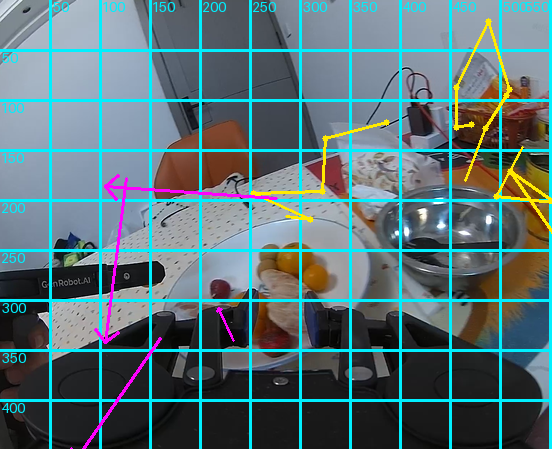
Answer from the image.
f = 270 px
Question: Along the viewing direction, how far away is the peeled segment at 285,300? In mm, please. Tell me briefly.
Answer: About 211 millimetres from the camera.

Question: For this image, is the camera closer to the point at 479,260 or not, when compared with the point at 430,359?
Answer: No.

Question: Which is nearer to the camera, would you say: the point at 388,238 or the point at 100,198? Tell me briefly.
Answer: The nearer one is the point at 388,238.

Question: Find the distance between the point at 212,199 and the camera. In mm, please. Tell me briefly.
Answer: Close to 648 millimetres.

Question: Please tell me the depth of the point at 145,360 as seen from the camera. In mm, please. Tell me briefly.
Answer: About 57 millimetres.

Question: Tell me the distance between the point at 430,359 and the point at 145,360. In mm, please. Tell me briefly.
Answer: Roughly 73 millimetres in a straight line.

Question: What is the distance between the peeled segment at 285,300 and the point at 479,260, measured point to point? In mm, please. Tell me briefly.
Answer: 192 millimetres

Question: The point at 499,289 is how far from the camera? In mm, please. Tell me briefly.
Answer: The depth is 172 millimetres.

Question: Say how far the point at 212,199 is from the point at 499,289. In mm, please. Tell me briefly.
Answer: 605 millimetres

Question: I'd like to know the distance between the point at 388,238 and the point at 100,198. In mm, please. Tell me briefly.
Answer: Approximately 2004 millimetres.

